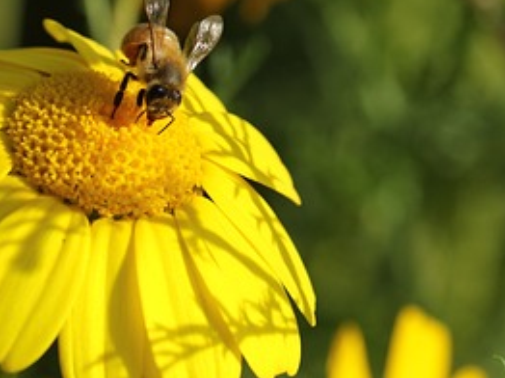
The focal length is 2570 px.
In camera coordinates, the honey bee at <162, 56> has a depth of 0.24 m.
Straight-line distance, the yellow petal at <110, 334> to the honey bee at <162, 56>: 0.03 m.
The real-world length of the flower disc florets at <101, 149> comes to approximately 0.02 m.
